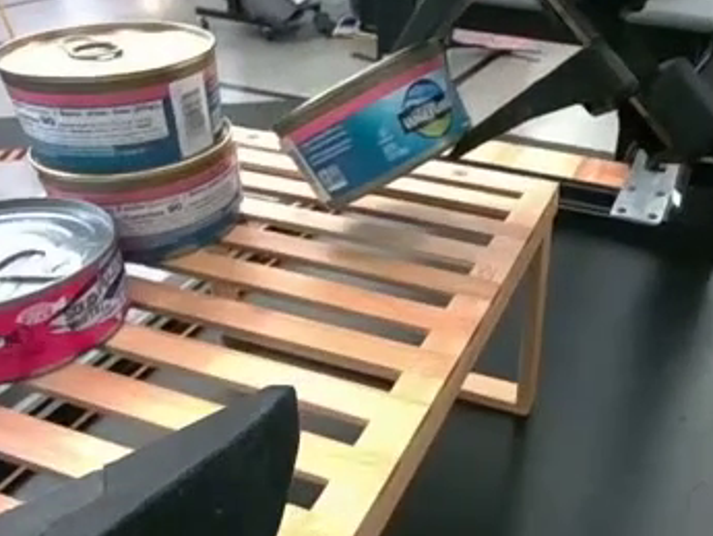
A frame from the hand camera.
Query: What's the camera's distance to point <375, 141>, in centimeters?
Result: 29.4cm
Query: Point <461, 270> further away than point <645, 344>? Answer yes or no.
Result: no
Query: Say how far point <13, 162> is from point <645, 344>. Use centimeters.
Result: 298.4cm
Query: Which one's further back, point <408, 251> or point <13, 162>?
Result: point <13, 162>
